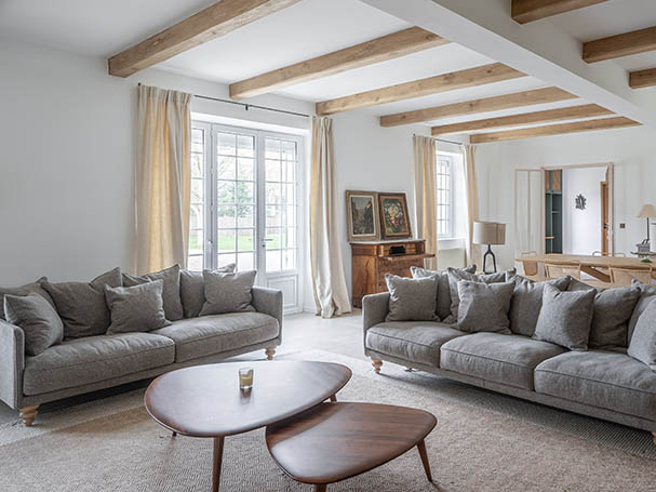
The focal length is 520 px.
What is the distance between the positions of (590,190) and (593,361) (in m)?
8.08

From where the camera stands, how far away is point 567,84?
4.24 m

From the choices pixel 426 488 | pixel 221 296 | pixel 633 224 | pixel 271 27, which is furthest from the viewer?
pixel 633 224

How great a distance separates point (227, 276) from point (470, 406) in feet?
8.32

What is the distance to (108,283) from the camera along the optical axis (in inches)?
181

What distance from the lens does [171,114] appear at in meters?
5.55

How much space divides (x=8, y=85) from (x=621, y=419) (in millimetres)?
5212

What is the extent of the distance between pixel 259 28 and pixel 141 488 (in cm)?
323

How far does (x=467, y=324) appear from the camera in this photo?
3.94 m

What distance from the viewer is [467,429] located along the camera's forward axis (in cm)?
315

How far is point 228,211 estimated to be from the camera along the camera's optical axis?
6.34 metres

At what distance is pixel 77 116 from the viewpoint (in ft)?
16.6

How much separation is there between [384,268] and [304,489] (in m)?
4.64

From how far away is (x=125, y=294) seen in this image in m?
4.36

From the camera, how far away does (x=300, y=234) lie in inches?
280

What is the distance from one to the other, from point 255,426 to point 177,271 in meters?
2.74

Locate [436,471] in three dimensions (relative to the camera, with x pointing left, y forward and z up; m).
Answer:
(-0.57, 2.67, -1.16)

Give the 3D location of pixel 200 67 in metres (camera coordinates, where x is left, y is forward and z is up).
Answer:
(1.23, 5.38, 1.79)

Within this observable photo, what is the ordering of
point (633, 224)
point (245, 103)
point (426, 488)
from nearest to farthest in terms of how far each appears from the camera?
point (426, 488), point (245, 103), point (633, 224)

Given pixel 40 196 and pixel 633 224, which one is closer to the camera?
pixel 40 196

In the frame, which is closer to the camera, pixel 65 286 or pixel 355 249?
pixel 65 286

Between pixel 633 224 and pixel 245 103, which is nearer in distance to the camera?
pixel 245 103

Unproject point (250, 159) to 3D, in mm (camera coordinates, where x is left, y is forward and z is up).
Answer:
(908, 6554, 1070)
